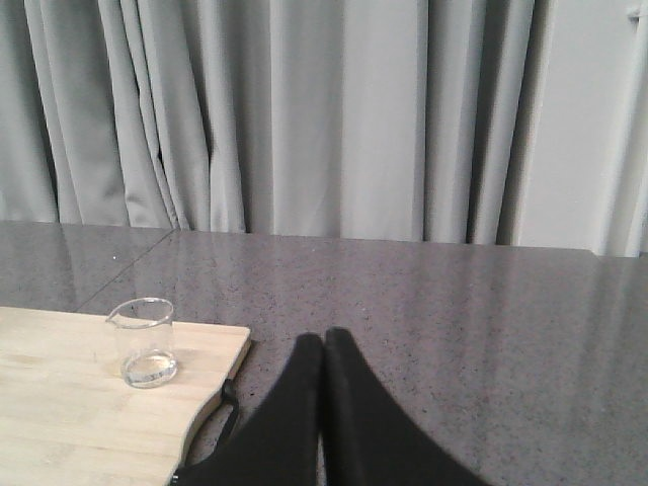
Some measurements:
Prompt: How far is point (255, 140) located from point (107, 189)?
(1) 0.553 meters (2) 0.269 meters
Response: (2)

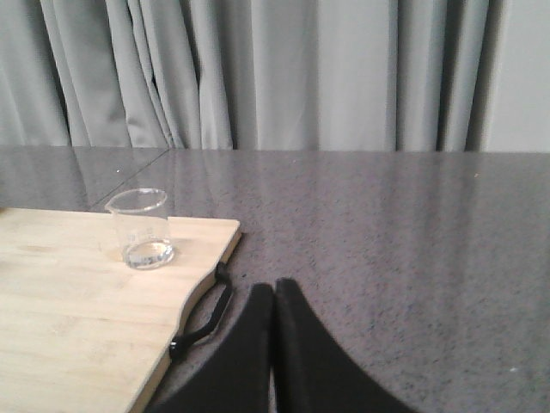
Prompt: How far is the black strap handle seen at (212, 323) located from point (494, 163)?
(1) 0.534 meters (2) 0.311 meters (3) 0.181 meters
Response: (1)

